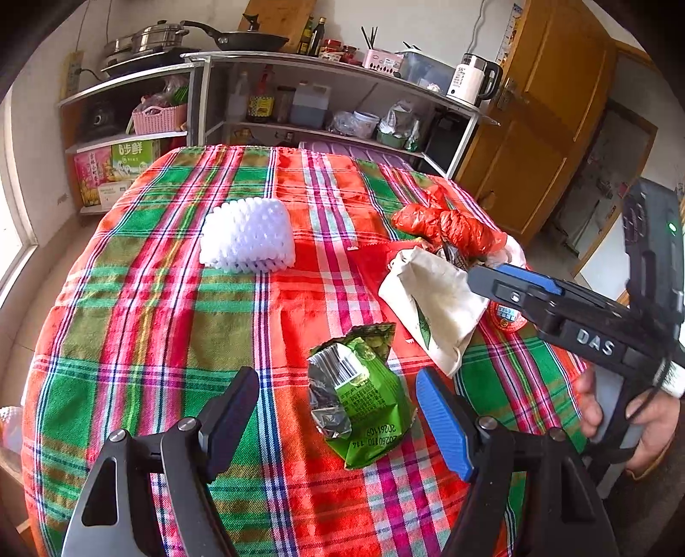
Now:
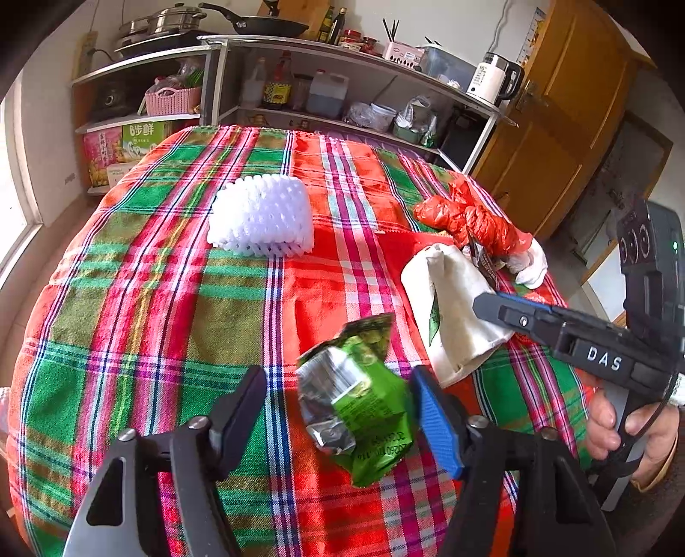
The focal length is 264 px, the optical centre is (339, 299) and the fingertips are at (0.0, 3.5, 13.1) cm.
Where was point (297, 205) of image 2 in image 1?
[278, 224]
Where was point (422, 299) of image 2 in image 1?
[398, 302]
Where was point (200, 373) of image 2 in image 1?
[199, 378]
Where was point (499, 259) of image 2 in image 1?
[476, 259]
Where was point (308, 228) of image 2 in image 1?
[289, 245]
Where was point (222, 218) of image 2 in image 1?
[211, 240]
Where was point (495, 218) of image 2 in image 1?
[470, 220]
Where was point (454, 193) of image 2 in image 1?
[429, 199]
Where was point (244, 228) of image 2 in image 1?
[231, 248]
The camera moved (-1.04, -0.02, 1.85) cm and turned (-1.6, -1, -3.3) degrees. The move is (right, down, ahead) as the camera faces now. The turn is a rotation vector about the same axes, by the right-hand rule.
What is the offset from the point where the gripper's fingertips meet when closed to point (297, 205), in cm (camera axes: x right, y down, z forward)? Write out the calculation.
Match in image 1: (278, 224)
Lens distortion: too large to triangulate
Depth ≈ 16.5 cm
Right of the camera ≈ -2.8 cm
Down from the camera ≈ -6.2 cm
Offset = (right, down, depth) - fingertips = (-2.8, -6.2, 16.5) - (0.0, 3.5, 13.1) = (-2.8, -9.7, 3.4) cm
Between the fingers? no
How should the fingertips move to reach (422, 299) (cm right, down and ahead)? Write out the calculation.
Match in image 1: (398, 302)
Lens distortion: too large to triangulate
Depth ≈ 16.1 cm
Right of the camera = (x - centre x) × depth / focal length = (422 - 339) × 16.1 / 264 = 5.1 cm
Down from the camera = (y - centre y) × depth / focal length = (299 - 299) × 16.1 / 264 = 0.0 cm
Offset = (right, down, depth) - fingertips = (5.1, 0.0, 16.1) - (0.0, 3.5, 13.1) = (5.1, -3.5, 3.0) cm
Between the fingers? no
